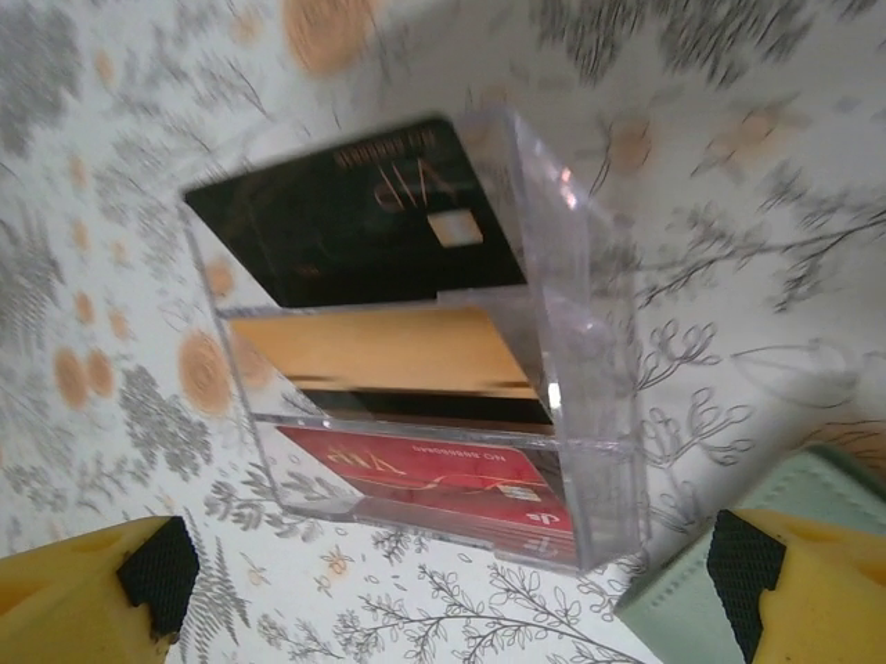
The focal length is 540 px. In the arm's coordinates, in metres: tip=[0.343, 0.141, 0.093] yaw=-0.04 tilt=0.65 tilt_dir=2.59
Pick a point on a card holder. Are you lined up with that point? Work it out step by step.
Card holder: at (672, 609)
Going straight down, the gripper lands at: (547, 461)
Offset right in the picture ≈ 0.024 m
Offset up in the picture ≈ -0.048 m
Picture right, in the arm's axes = (cos(yaw), sin(yaw)) = (cos(-0.04), sin(-0.04)) = (0.999, -0.040)
Picture up, in the arm's axes = (-sin(yaw), cos(yaw)) = (0.040, 0.999)
Move = offset right · picture right + offset up · picture up = 0.024 · (0.999, -0.040) + (-0.048) · (0.040, 0.999) = (0.022, -0.049) m
New position = tip + move = (0.343, 0.141) + (0.022, -0.049) = (0.365, 0.092) m
Length of the move = √(0.022² + (-0.049)²) = 0.054 m
Lined up (within 0.02 m)? 0.054 ≥ 0.02, so no
